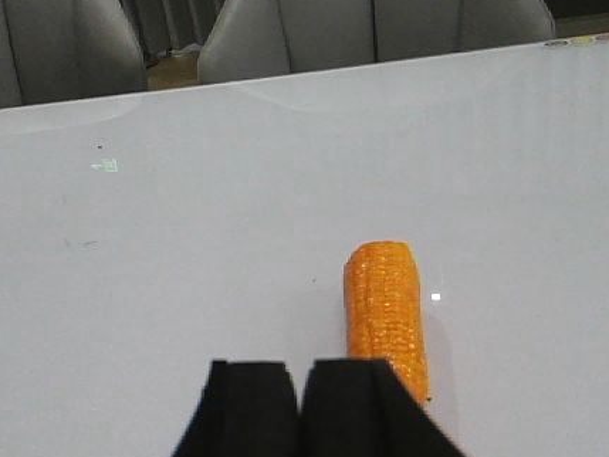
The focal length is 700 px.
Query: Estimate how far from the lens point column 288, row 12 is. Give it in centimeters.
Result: Approximately 100.2 centimeters
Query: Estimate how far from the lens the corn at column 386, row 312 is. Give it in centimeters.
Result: Approximately 35.4 centimeters
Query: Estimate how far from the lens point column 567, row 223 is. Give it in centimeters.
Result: Approximately 47.9 centimeters
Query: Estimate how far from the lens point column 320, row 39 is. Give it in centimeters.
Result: Approximately 101.2 centimeters
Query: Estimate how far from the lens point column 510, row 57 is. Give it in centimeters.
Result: Approximately 81.1 centimeters
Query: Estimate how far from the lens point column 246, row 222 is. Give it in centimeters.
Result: Approximately 54.6 centimeters
